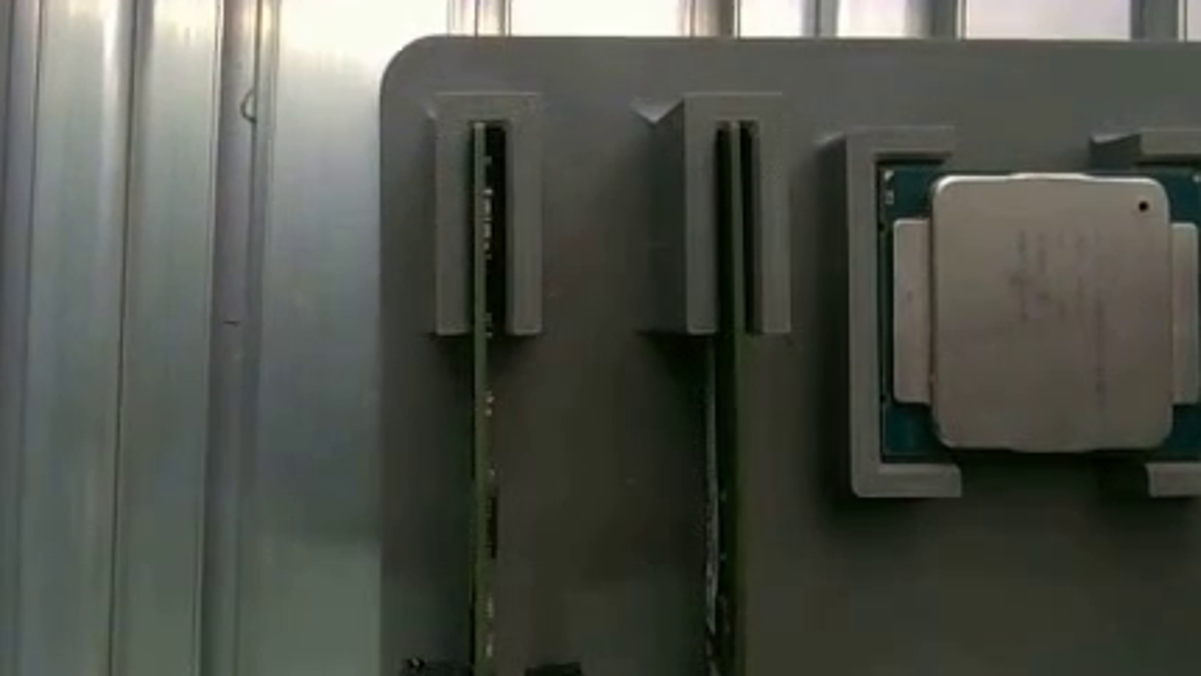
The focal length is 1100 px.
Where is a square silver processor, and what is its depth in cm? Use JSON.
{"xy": [1051, 266], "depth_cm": 16.9}
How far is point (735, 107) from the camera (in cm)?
16.0
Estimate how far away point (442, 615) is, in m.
0.180
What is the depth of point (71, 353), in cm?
18.8
